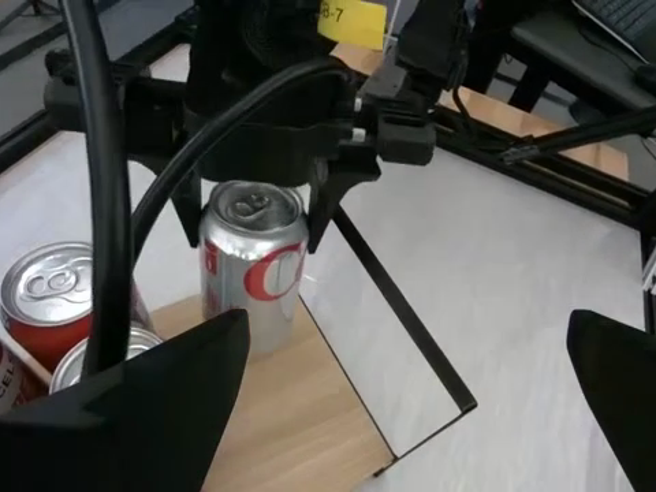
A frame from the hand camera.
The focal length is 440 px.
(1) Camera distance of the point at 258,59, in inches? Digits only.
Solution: 7.8
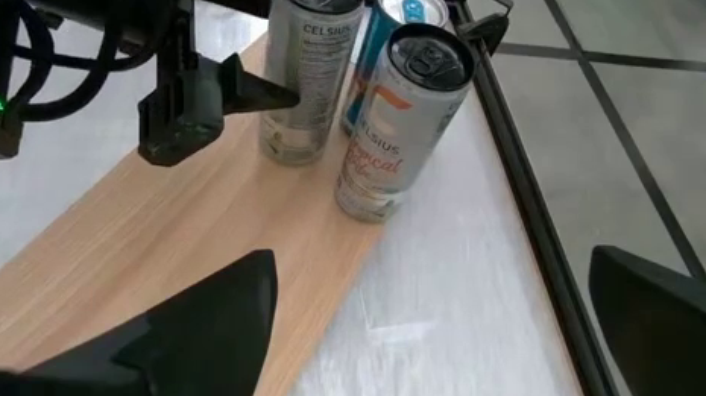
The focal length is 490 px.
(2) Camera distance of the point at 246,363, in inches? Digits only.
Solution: 3.6
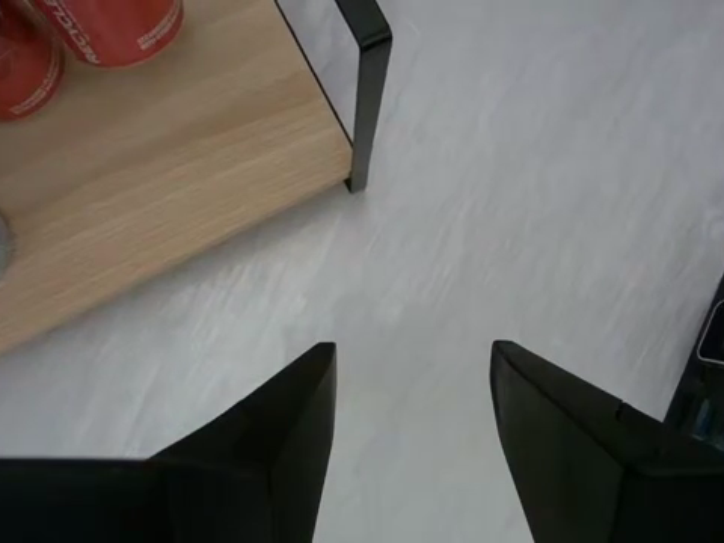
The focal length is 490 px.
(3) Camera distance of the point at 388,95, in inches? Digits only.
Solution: 12.9
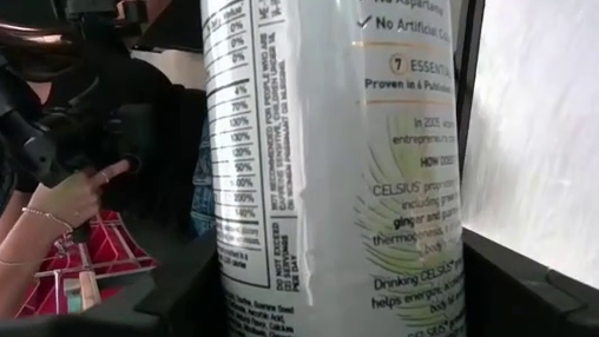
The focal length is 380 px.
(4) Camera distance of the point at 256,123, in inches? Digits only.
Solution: 2.7
